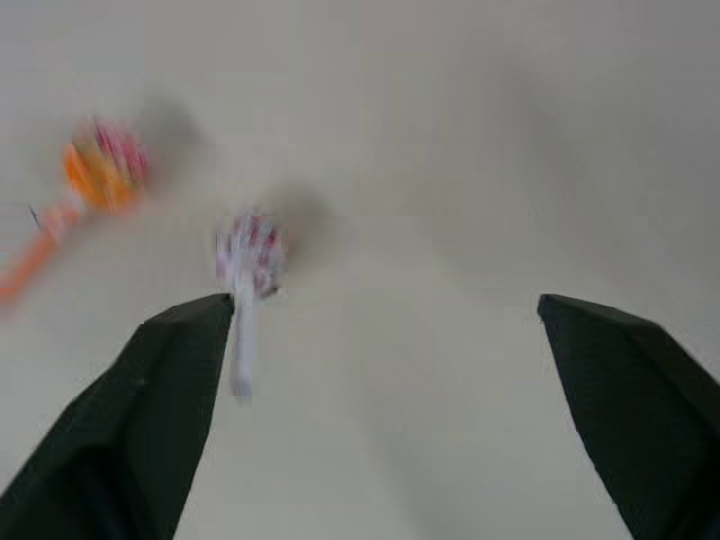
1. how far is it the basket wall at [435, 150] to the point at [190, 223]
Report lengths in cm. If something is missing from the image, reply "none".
none
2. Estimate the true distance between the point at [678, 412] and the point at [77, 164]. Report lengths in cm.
17.2
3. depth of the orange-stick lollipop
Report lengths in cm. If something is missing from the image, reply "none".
14.9
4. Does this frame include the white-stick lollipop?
Yep
